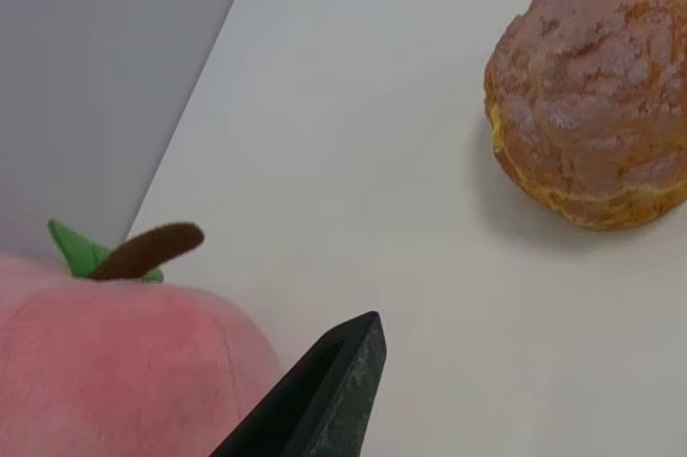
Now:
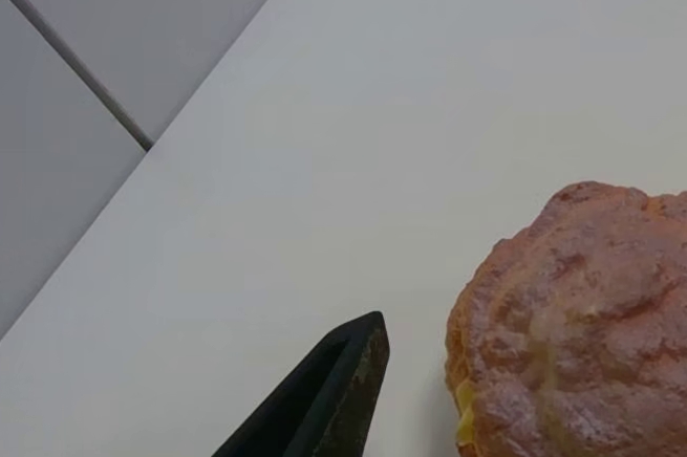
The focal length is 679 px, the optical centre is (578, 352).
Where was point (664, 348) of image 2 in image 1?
[599, 72]
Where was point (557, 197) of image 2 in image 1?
out of view
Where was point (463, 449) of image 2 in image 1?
[497, 153]
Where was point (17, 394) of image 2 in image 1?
[201, 141]
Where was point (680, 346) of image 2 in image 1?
[608, 71]
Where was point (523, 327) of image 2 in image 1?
[524, 66]
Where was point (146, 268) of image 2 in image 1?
[269, 48]
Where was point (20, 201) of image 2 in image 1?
out of view
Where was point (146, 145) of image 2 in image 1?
out of view
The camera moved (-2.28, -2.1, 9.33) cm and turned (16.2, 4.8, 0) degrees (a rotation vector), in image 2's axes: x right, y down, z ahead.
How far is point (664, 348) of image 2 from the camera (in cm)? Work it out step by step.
In image 1: (599, 72)
Lens distortion: small
Without the rotation = (599, 72) rotated by (-16.2, -4.8, 0) degrees = (542, 278)
Parallax in x = 542 - 664 = -122 px
Pixels from centre = 542 - 578 = -36 px
Depth = (focal length * move right - pixels from centre * move ahead) / parallax = (679 * (-2.28) - (-36) * 9.33) / (-122) = (-1548.12 - (-335.88)) / (-122) = -1212.24 / (-122) = 9.9 cm
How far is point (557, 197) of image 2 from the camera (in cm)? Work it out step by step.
In image 1: out of view, so can't triangulate
Depth: about 12.0 cm
